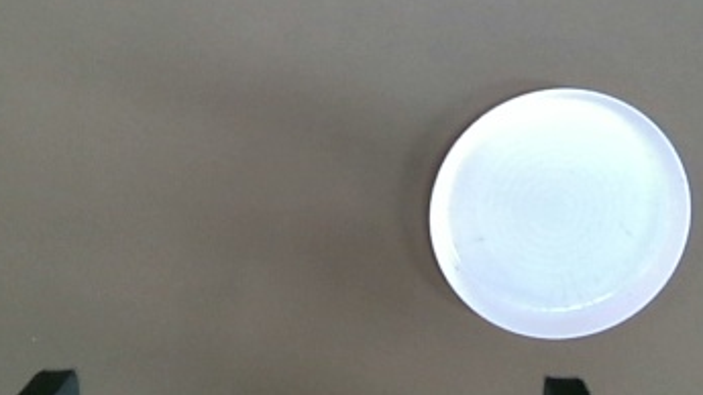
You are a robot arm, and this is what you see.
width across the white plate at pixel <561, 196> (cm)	18.5
